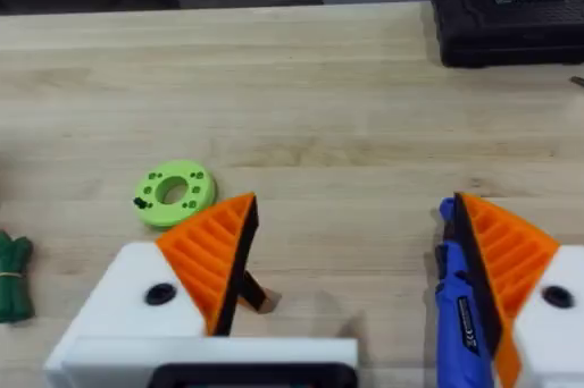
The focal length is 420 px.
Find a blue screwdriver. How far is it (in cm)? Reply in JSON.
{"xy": [458, 309], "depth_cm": 37.2}
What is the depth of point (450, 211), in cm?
43.9
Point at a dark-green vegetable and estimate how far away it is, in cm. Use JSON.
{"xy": [8, 277], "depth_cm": 43.2}
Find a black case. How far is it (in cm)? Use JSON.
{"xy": [526, 13], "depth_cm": 54.6}
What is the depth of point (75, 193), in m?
0.508
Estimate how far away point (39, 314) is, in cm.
43.1
